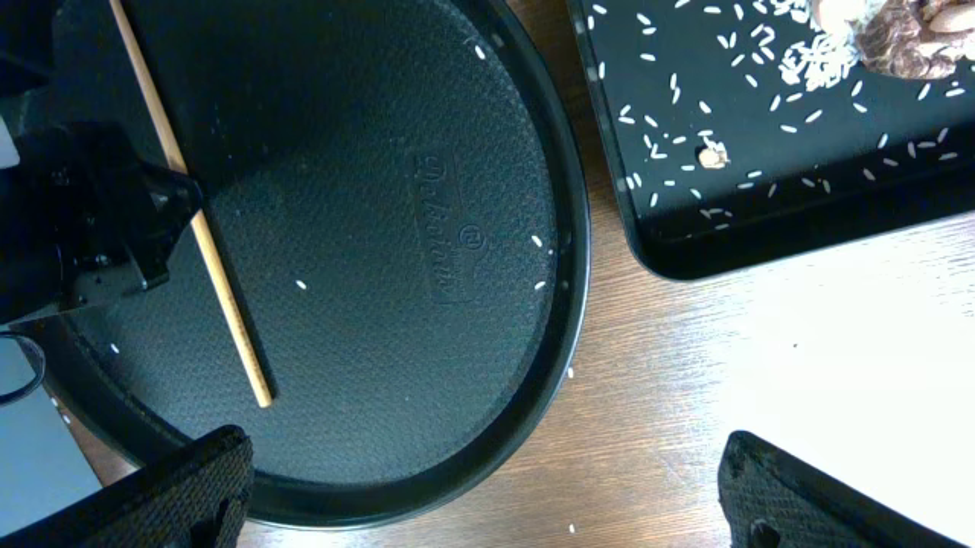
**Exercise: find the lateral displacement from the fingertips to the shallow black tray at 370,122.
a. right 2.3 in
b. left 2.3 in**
b.

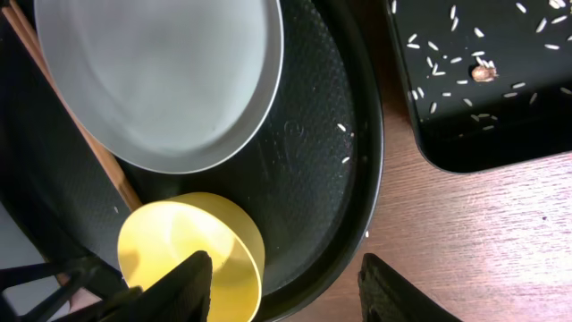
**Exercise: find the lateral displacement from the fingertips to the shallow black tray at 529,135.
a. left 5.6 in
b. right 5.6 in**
b.

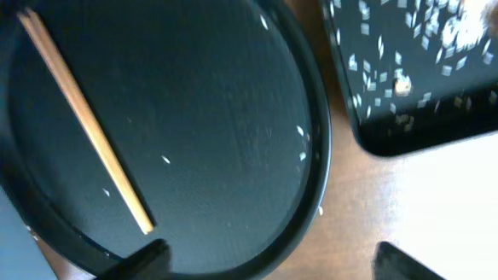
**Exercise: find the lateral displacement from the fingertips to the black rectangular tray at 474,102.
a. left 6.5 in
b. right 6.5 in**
b.

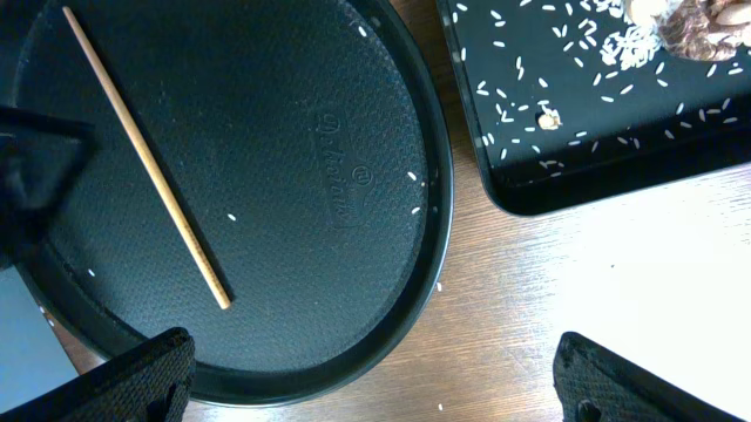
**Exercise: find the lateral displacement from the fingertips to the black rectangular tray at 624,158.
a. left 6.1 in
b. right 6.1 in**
b.

